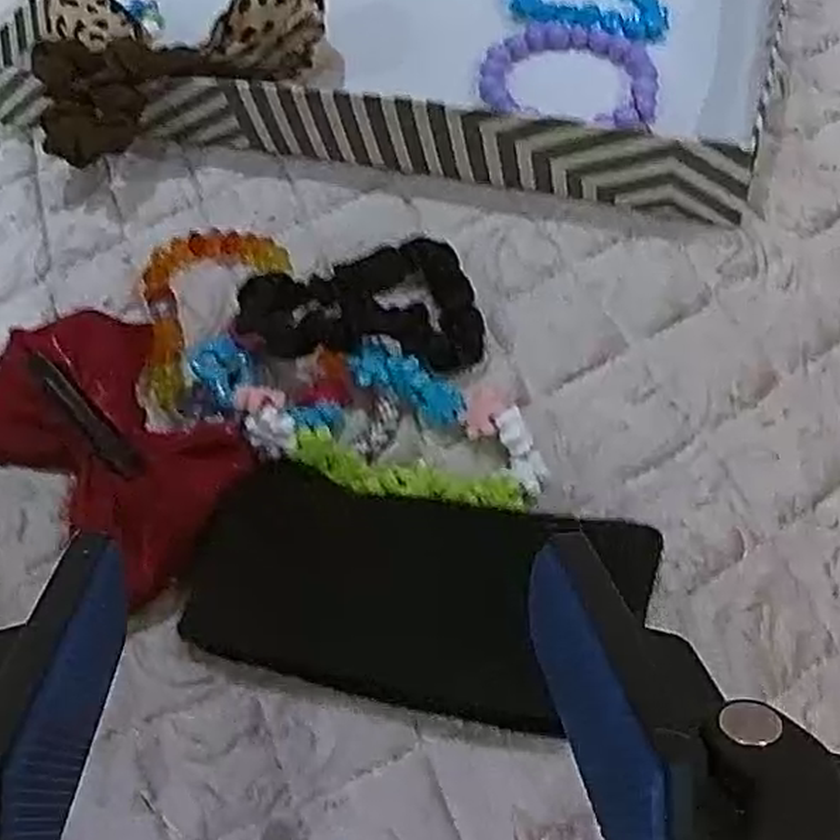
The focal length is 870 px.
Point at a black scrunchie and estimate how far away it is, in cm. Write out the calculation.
Location: (366, 299)
Endpoints: (239, 290), (480, 311)
Size in pixels = sqrt((480 - 239)^2 + (311 - 290)^2) = 242 px
True size ≈ 7.0 cm
Depth = focal length * true size / size in pixels = 870 * 7.0 / 242 = 25.2 cm
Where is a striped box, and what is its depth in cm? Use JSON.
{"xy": [451, 150], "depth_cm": 28.2}
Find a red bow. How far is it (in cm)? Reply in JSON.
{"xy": [55, 405], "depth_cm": 24.3}
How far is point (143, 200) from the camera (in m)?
0.33
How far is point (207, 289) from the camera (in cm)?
29.4
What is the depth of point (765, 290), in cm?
24.0
